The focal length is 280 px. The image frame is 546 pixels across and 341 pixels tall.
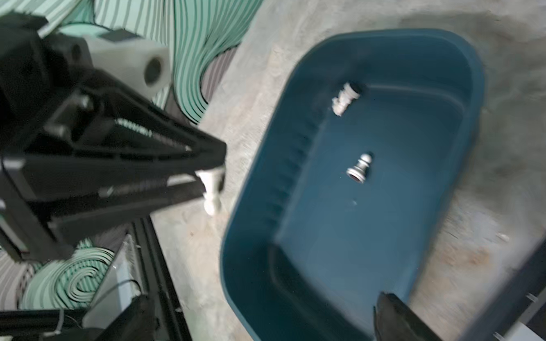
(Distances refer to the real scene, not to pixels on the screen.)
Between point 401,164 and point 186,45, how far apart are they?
43.2 cm

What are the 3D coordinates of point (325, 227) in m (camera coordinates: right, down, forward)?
(0.050, 0.051, 0.276)

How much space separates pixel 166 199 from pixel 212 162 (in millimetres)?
28

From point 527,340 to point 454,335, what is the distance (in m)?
0.043

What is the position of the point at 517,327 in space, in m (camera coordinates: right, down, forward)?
(0.132, 0.079, 0.159)

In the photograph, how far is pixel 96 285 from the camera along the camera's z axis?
632 mm

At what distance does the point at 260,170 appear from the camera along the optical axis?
0.278 meters

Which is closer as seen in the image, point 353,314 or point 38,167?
point 38,167

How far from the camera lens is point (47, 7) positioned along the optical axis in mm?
377

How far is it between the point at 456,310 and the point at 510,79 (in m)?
0.160

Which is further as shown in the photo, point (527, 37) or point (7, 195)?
point (527, 37)

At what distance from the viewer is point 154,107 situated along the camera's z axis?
0.140 metres

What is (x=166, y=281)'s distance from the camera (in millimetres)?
450

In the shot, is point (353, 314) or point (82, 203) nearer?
point (82, 203)

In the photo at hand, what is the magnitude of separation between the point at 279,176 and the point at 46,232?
203 millimetres

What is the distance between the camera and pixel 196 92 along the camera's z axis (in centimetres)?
54.8

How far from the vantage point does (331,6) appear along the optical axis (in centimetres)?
35.4

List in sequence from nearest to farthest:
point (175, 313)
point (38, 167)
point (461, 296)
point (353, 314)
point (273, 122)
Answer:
point (38, 167) → point (461, 296) → point (353, 314) → point (273, 122) → point (175, 313)

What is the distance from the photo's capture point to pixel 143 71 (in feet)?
0.620

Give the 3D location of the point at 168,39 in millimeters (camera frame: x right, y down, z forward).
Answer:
(-189, -223, 480)

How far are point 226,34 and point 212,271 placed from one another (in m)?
0.408

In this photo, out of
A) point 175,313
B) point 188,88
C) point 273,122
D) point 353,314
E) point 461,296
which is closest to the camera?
point 461,296

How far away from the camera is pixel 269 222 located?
29.8 cm
